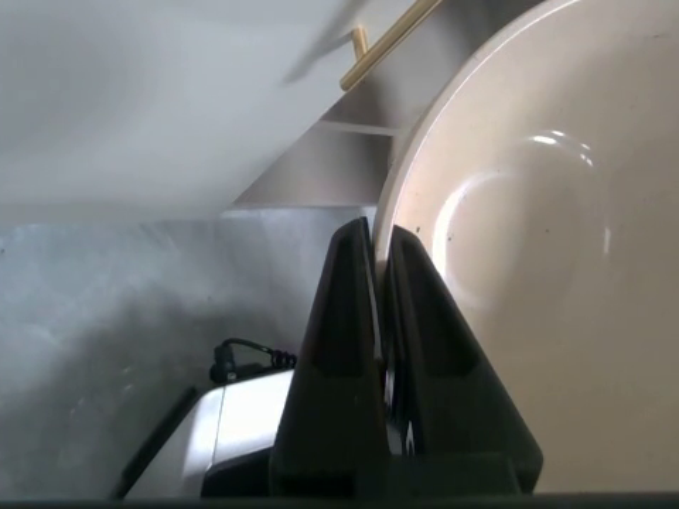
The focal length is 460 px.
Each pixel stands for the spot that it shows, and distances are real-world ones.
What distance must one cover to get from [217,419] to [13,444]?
12.57 inches

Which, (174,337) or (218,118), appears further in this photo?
(174,337)

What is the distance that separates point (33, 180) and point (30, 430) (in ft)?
1.302

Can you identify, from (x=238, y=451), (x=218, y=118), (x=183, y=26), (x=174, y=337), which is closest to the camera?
(x=183, y=26)

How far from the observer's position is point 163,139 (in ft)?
1.320

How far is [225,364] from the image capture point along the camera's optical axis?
59.1cm

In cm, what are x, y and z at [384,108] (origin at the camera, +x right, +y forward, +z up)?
(4.9, 50.7, 16.2)

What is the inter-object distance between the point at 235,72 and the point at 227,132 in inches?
4.00

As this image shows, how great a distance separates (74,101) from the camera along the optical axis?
31.5 cm

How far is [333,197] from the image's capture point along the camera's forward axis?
774 millimetres

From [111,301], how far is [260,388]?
30.6 cm

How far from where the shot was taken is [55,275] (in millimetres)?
671

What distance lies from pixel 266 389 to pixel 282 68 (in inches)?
15.41

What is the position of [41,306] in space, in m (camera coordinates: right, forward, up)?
(-0.431, 0.657, -0.074)

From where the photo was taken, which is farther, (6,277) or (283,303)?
(283,303)

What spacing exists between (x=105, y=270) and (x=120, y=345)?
0.389 ft

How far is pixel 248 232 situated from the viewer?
0.845 m

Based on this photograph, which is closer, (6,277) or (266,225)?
(6,277)

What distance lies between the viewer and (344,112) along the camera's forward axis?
1.562ft

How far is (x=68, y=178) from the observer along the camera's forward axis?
1.472ft

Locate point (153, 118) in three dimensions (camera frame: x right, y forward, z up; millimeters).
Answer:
(-147, 361, 108)

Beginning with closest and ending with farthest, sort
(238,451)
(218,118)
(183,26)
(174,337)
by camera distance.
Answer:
(183,26), (218,118), (238,451), (174,337)

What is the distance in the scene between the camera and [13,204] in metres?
0.486
